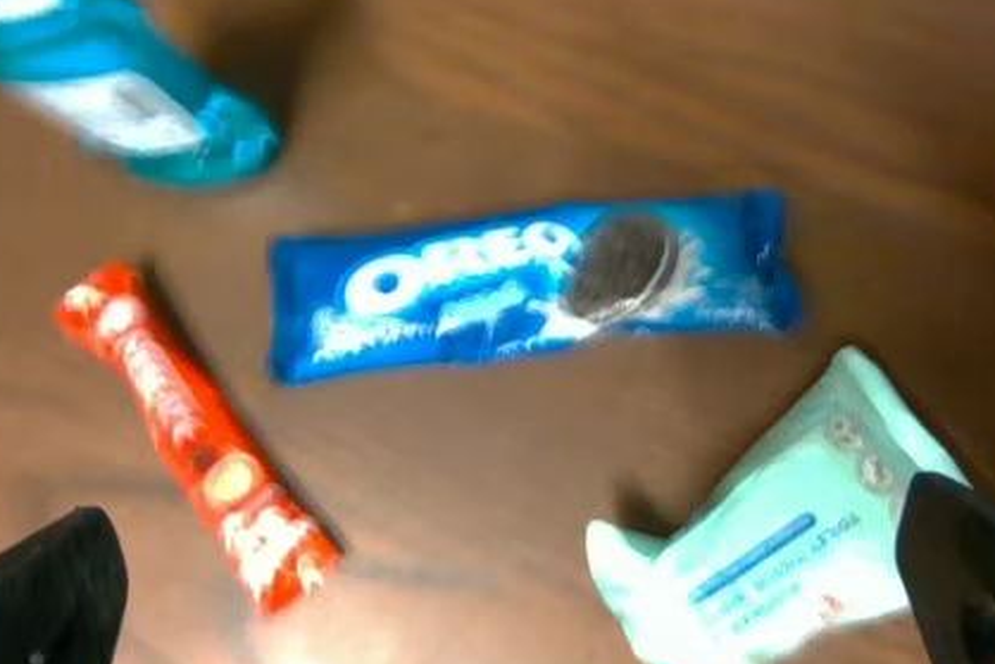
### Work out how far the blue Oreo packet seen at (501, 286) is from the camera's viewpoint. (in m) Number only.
0.290

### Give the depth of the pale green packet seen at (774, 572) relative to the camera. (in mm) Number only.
255

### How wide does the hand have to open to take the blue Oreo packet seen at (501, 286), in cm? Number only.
5.4

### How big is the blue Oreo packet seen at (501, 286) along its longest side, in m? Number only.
0.192

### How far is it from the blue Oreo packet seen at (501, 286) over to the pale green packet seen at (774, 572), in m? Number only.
0.135

